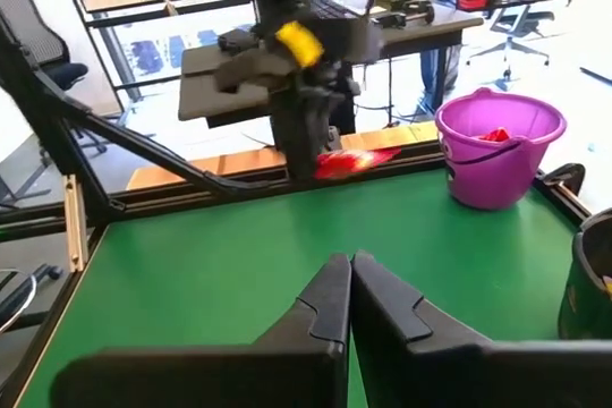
I'd like to know the width of the round purple plastic bucket. A rough figure will do. The span of the round purple plastic bucket from edge to edge is 16 cm.
What depth would a depth sensor at the camera report for the round purple plastic bucket? A rough figure will do. The round purple plastic bucket is at a depth of 48 cm.
How far does the round purple plastic bucket at pixel (490, 166) sit from the glossy red candy packet at pixel (341, 163)? A rough figure will do. Straight-line distance, the glossy red candy packet at pixel (341, 163) to the round purple plastic bucket at pixel (490, 166): 24 cm.
